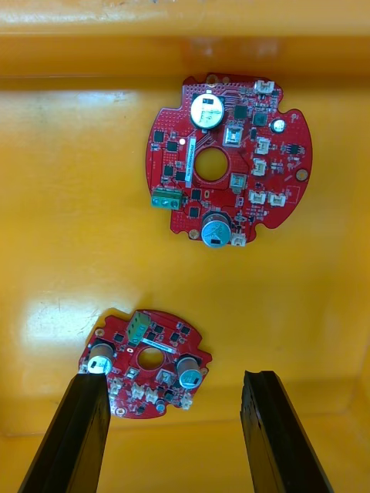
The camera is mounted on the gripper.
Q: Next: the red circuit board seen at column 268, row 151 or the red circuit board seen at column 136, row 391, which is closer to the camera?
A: The red circuit board seen at column 268, row 151.
